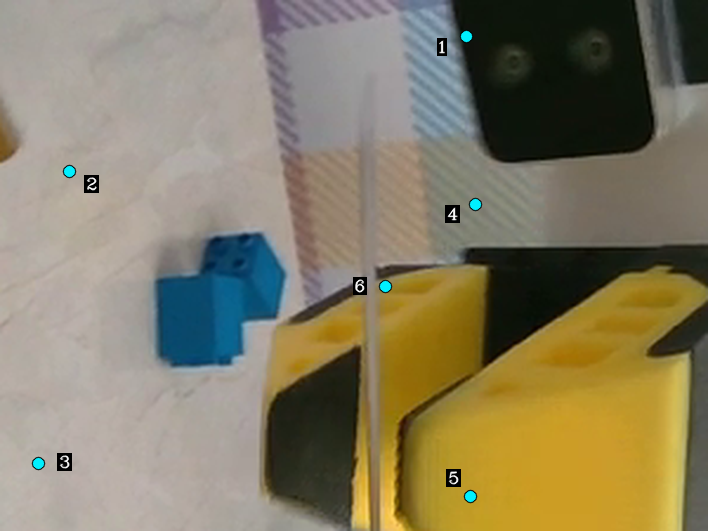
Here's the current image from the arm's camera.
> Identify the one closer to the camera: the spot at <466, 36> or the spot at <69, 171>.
the spot at <466, 36>
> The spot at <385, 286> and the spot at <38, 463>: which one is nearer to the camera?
the spot at <385, 286>
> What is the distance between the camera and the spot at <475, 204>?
67.9 cm
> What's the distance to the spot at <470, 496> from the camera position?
11.5 cm
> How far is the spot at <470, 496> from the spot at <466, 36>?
10.9 cm
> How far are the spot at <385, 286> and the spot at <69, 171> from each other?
25.0 cm
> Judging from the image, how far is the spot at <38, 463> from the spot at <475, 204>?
40.5 cm
